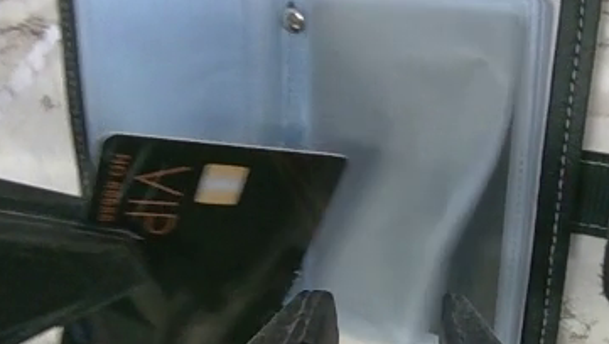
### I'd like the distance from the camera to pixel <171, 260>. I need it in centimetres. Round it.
17 centimetres

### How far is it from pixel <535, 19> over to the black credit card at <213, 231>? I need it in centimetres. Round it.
9 centimetres

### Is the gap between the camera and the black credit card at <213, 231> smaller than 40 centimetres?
yes

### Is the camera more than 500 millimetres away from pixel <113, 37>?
no

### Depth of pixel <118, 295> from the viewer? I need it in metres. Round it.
0.16 metres

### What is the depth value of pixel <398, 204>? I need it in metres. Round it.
0.19 metres

